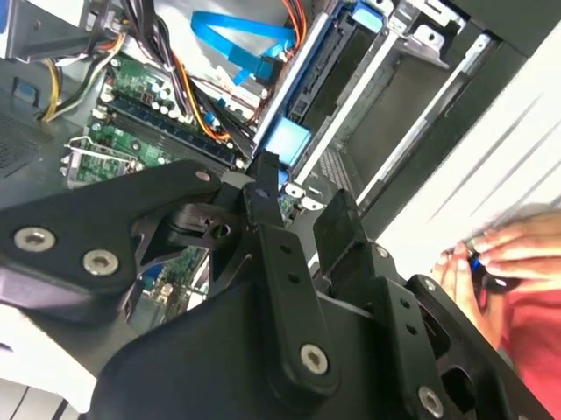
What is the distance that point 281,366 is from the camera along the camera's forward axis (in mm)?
61

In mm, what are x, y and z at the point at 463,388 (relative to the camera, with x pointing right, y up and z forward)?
(50, -49, 92)

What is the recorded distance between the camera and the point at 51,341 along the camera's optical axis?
61 mm

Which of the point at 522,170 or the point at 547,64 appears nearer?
the point at 547,64

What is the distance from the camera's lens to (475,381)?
9.1 cm

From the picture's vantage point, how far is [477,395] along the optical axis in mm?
88

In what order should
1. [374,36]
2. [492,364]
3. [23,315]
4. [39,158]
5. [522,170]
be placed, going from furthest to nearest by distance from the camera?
1. [522,170]
2. [39,158]
3. [374,36]
4. [492,364]
5. [23,315]

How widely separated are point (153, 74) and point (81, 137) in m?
0.10

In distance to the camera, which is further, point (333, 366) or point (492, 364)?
point (492, 364)

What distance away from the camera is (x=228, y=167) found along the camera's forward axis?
37.5 cm

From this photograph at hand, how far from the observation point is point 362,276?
0.11m

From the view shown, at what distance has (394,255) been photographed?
470 millimetres

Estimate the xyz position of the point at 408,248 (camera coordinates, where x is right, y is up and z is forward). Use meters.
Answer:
(0.174, -0.056, 0.465)

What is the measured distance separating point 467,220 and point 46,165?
48.2cm

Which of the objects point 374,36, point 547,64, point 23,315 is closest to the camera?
point 23,315

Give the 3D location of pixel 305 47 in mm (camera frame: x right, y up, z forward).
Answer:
(16, 95, 206)

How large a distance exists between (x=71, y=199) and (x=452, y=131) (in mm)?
198

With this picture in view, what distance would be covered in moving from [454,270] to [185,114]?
379 millimetres

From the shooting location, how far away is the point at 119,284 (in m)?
0.07

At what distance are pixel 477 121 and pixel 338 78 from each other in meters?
0.08

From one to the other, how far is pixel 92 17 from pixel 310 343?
302mm

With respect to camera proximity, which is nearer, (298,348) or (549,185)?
(298,348)

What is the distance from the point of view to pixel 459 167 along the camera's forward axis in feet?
1.33
